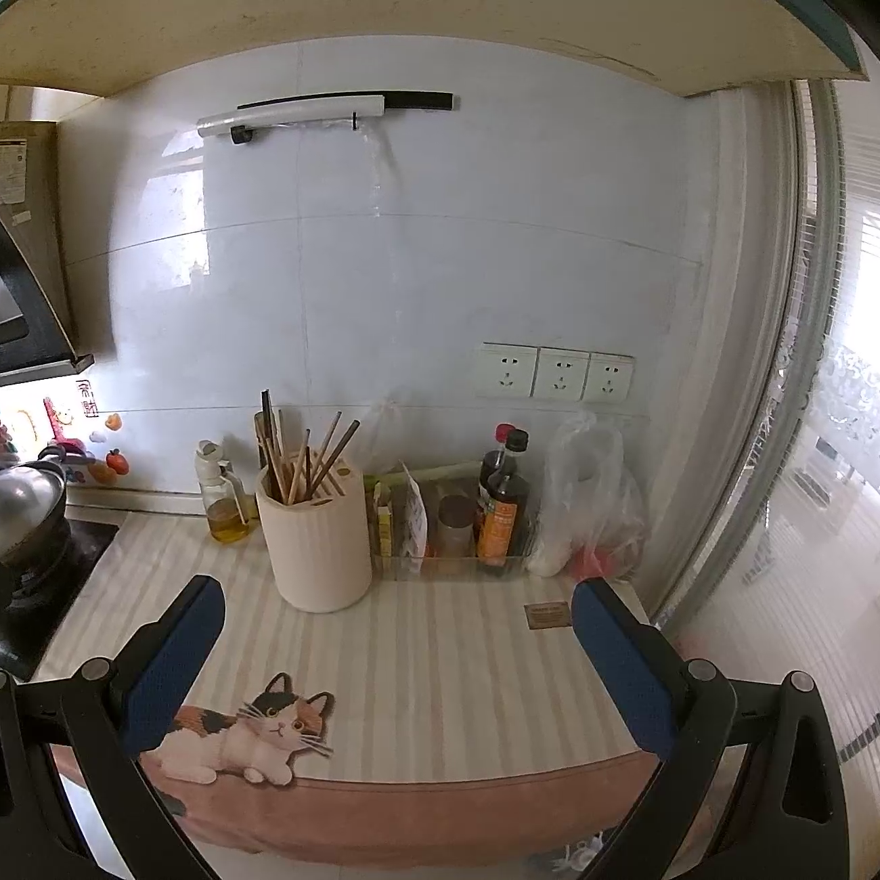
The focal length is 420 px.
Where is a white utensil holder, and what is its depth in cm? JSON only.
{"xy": [319, 542], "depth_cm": 56.8}
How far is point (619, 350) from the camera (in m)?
0.66
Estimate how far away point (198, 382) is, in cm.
68.9
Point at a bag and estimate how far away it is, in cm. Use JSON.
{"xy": [594, 508], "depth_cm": 65.4}
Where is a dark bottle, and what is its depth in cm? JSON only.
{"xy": [507, 490], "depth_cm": 63.7}
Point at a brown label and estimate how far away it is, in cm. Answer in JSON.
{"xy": [544, 615], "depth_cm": 65.3}
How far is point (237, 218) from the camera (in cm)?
55.7
